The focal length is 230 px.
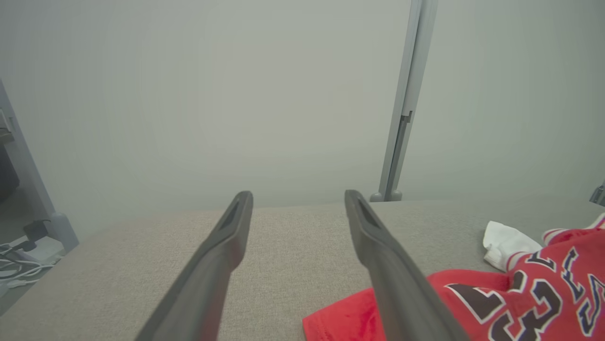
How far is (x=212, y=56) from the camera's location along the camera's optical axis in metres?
0.533

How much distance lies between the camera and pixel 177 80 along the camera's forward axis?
21.30 inches

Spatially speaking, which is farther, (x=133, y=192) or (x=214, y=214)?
(x=133, y=192)

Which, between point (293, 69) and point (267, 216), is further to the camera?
point (293, 69)

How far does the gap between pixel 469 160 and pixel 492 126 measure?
123mm

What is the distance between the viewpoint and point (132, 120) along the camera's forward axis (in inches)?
22.01

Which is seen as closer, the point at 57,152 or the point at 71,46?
the point at 71,46

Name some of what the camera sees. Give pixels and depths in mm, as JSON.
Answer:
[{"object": "garment", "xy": [520, 293], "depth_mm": 187}]

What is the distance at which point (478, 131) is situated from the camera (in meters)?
0.721

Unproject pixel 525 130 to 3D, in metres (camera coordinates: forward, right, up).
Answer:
(0.736, 0.741, 0.171)

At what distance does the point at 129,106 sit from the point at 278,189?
16.83 inches

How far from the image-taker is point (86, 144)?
22.13 inches

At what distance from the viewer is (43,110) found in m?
0.514

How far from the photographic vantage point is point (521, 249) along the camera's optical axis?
28.7 cm

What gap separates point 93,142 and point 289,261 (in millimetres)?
607

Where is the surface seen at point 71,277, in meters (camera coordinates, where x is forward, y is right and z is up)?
(0.277, -0.289, -0.121)

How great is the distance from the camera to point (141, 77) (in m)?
0.525

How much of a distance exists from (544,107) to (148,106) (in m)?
1.169
